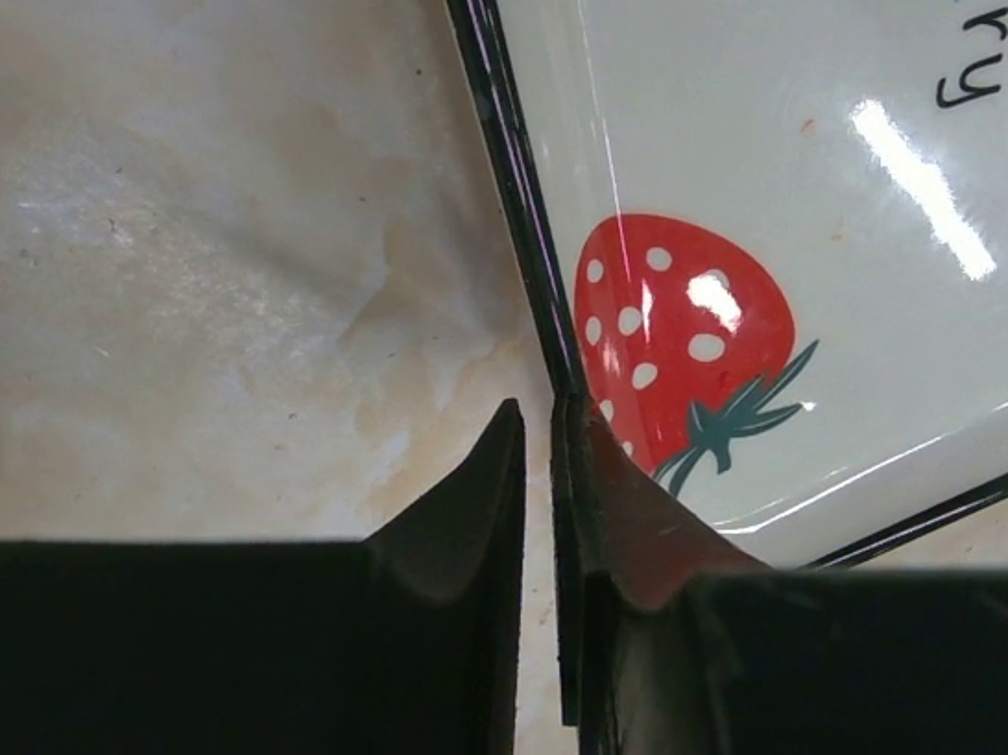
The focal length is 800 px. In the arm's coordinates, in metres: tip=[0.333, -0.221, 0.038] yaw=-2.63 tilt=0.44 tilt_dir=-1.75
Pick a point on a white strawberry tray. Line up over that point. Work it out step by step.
White strawberry tray: at (789, 52)
Spot straight below the gripper: (518, 348)
Error right in the image ≈ 0.053 m
Error up in the image ≈ 0.057 m
Image right, in the arm's axes = (cos(yaw), sin(yaw)) = (cos(-2.63), sin(-2.63)) = (-0.872, -0.490)
Image up, in the arm's axes = (-sin(yaw), cos(yaw)) = (0.490, -0.872)
Move = error right × image right + error up × image up = 0.053 × (-0.872, -0.490) + 0.057 × (0.490, -0.872) = (-0.018, -0.076) m
New position = tip + move = (0.333, -0.221) + (-0.018, -0.076) = (0.315, -0.297) m
Distance to move = √((-0.018)² + (-0.076)²) = 0.078 m
Already lined up (within 0.02 m)? 0.078 ≥ 0.02, so no
